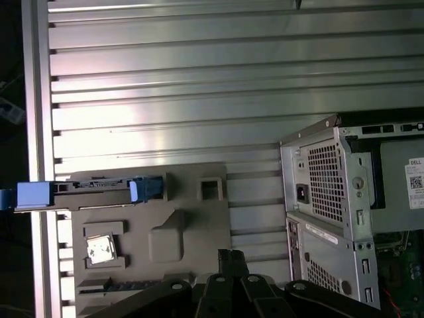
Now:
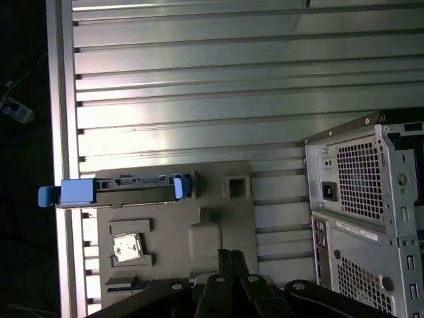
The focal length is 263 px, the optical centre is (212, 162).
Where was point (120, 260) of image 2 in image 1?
[93, 261]
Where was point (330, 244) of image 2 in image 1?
[302, 247]
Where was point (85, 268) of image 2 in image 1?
[60, 270]
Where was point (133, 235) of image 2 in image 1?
[107, 237]
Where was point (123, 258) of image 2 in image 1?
[97, 260]
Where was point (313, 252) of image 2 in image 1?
[288, 255]
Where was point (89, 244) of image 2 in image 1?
[65, 246]
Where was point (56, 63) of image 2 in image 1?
[32, 65]
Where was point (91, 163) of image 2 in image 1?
[67, 165]
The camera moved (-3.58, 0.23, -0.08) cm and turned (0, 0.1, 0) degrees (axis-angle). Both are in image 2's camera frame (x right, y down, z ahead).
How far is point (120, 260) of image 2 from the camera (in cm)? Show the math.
In image 1: (93, 261)
Lens distortion: small
With the camera's turn undone = (93, 261) rotated by (0, -0.1, 0) degrees = (92, 261)
Shift in x = 92 - 120 = -28 px
Pixels from centre = 92 - 212 = -120 px
Depth = (focal length * move right - pixels from centre * move ahead) / shift = (263 * (-3.58) - (-120) * (-0.08)) / (-28) = (-941.54 - 9.6) / (-28) = -951.14 / (-28) = 34.0 cm
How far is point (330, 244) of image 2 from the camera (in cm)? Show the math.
In image 1: (302, 247)
Lens distortion: small
With the camera's turn undone = (302, 247) rotated by (0, -0.1, 0) degrees = (301, 247)
Shift in x = 301 - 330 = -29 px
Pixels from centre = 301 - 212 = 89 px
Depth = (focal length * move right - pixels from centre * move ahead) / shift = (263 * (-3.58) - 89 * (-0.08)) / (-29) = (-941.54 - (-7.12)) / (-29) = -934.42 / (-29) = 32.2 cm
